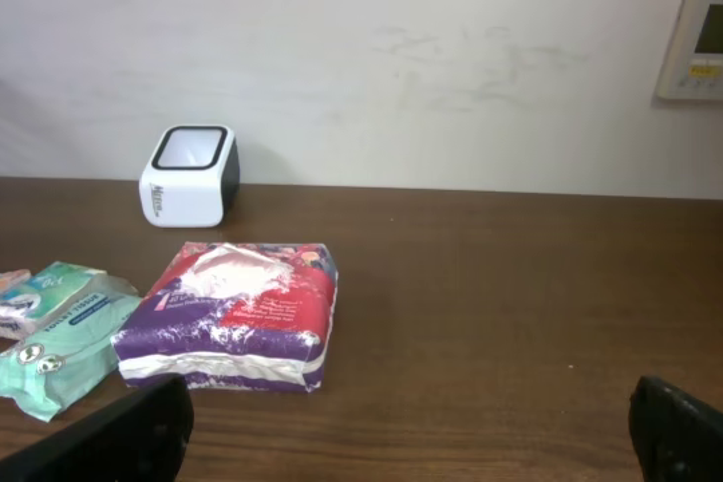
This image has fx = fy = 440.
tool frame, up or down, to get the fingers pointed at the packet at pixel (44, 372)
Down.
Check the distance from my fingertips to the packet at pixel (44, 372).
284 millimetres.
